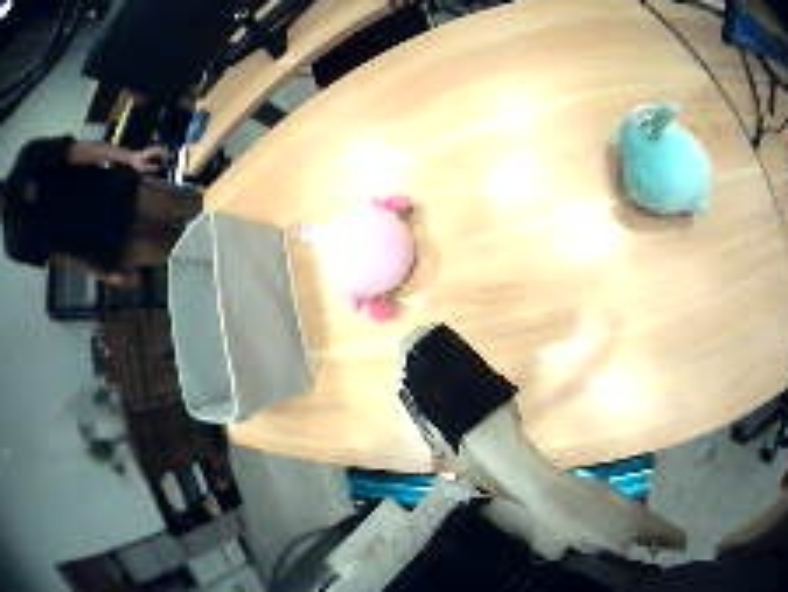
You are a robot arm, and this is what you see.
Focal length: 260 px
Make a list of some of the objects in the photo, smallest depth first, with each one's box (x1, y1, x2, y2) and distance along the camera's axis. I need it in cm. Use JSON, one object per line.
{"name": "pink plush toy", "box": [305, 196, 417, 322], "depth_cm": 30.7}
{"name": "gray storage bin", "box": [168, 214, 312, 424], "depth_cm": 35.3}

